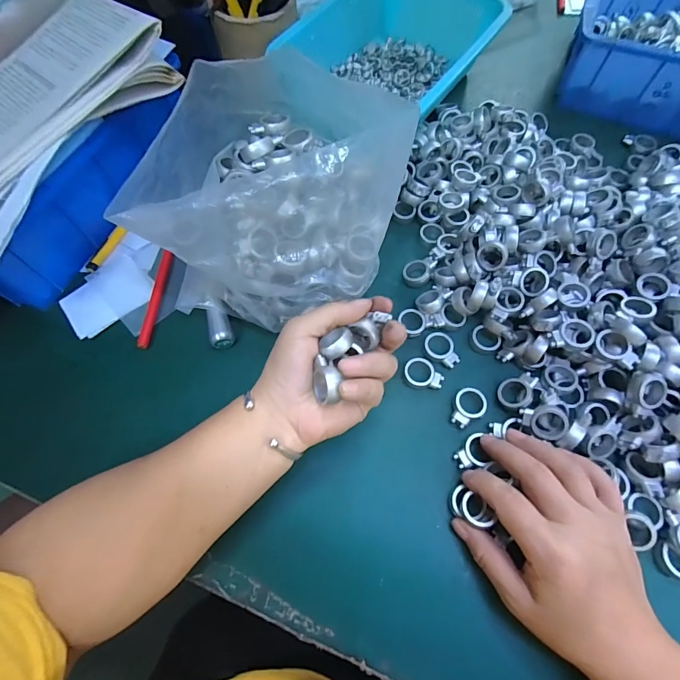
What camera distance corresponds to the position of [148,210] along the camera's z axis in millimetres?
267

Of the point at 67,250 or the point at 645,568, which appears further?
the point at 67,250

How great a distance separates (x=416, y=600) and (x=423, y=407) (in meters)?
0.14

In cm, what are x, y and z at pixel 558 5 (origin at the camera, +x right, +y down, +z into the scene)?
(32.5, -49.7, 56.3)

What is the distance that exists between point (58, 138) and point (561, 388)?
45.0 centimetres

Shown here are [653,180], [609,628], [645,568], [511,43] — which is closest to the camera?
[609,628]

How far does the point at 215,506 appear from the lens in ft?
0.78

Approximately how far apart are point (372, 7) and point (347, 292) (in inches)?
19.58

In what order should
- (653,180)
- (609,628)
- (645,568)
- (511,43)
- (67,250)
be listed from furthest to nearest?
1. (511,43)
2. (653,180)
3. (67,250)
4. (645,568)
5. (609,628)

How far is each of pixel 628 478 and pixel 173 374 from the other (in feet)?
1.24

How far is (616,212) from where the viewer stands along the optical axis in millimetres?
356

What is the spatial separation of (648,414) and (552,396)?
0.221 feet

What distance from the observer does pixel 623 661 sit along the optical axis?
205 mm

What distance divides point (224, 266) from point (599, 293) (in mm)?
333

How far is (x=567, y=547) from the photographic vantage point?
22.1cm

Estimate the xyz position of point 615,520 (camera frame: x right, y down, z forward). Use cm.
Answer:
(17.5, 11.5, 24.1)

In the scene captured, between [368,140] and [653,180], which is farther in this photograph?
[653,180]

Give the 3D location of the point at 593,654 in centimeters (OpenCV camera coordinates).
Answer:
(14.2, 17.6, 21.2)

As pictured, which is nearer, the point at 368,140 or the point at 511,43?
the point at 368,140

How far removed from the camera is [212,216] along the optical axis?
0.992 feet

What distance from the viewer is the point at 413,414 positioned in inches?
12.44

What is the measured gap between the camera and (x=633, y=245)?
0.34 meters

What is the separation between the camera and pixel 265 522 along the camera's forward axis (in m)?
0.28
